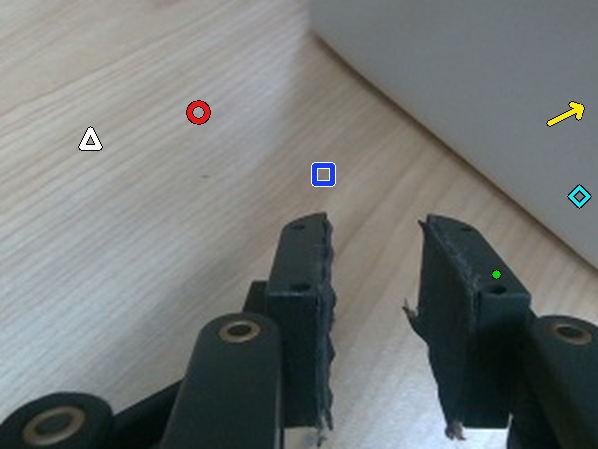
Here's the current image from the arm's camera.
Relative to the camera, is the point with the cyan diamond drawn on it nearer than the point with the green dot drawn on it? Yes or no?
No
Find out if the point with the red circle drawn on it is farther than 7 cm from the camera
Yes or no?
Yes
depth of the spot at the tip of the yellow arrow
Approx. 11.6 cm
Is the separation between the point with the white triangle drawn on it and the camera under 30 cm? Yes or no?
Yes
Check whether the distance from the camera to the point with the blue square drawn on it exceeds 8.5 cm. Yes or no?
Yes
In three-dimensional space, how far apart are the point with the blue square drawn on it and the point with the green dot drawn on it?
Approx. 8.6 cm
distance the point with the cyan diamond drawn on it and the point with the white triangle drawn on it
Approx. 14.7 cm
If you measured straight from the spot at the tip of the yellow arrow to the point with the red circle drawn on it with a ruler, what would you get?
Approx. 11.2 cm
